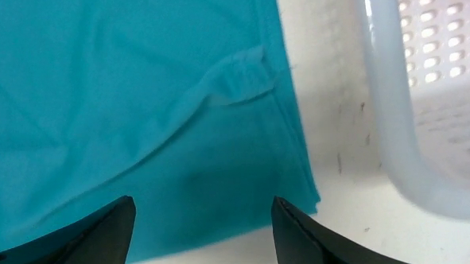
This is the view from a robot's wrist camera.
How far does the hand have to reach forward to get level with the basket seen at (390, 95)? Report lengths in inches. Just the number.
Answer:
0.4
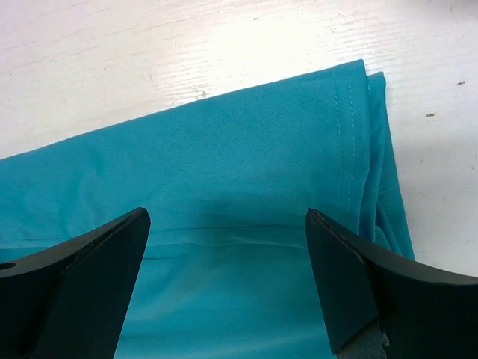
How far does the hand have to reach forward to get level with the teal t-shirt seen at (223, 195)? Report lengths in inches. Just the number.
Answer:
1.7
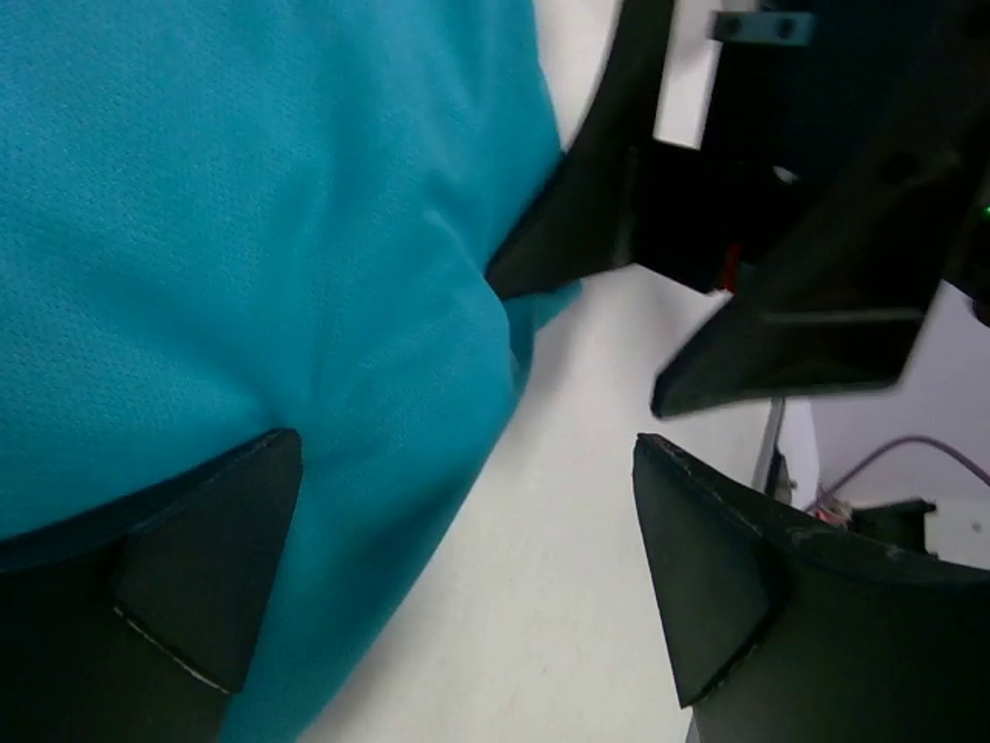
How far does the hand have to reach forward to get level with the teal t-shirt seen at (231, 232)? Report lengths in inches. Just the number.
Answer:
1.0
